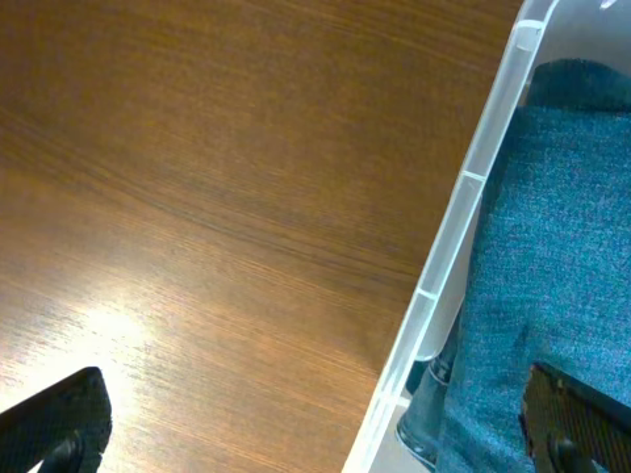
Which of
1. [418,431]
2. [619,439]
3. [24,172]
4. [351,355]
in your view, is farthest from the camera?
[24,172]

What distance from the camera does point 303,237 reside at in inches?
12.55

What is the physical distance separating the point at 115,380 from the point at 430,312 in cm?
30.9

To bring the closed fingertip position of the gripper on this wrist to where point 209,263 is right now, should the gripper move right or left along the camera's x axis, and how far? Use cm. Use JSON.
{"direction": "left", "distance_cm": 8.3}

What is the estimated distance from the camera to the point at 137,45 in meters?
0.320

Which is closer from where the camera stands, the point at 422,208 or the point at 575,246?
the point at 575,246

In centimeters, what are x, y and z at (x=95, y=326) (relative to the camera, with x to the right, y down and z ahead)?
(-18.9, 7.7, 36.5)

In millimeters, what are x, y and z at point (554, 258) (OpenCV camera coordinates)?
(97, 9, 172)

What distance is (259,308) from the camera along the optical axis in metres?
0.334

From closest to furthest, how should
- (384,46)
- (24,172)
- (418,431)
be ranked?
(418,431) → (384,46) → (24,172)

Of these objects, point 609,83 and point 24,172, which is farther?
point 24,172

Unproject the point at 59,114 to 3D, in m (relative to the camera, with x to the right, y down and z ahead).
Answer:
(-0.204, -0.097, 0.340)

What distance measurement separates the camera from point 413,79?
28.8cm

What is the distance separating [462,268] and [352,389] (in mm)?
176

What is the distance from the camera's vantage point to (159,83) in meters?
0.321

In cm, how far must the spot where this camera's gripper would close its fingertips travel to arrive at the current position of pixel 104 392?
4.7

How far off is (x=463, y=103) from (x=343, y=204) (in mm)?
106

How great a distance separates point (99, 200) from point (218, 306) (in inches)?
5.12

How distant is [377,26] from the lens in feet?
0.941

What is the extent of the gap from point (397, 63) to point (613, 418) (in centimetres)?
26.5

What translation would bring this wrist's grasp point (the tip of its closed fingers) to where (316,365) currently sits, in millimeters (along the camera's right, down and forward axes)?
(1, 67, 238)

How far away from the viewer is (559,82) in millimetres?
178

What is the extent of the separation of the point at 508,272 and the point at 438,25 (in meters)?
0.185

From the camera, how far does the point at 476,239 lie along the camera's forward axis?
18.0 cm

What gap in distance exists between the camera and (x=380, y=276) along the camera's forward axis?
0.313 m

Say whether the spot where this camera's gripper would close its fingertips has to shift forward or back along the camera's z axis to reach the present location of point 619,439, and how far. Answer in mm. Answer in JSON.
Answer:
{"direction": "back", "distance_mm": 30}

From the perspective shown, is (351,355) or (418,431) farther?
(351,355)
